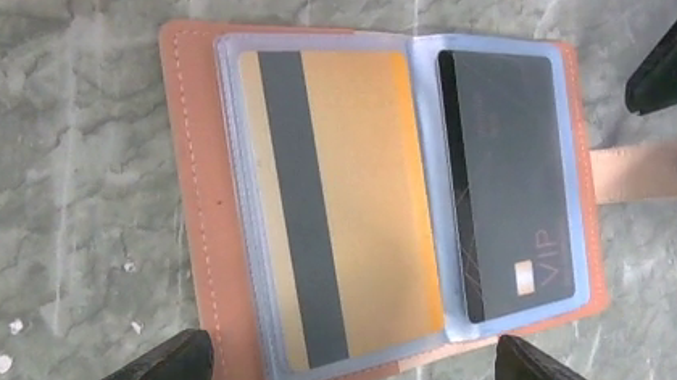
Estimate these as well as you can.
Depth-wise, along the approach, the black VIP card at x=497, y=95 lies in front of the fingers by 0.096 m.
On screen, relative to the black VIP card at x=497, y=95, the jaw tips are lower.
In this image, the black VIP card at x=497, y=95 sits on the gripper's right.
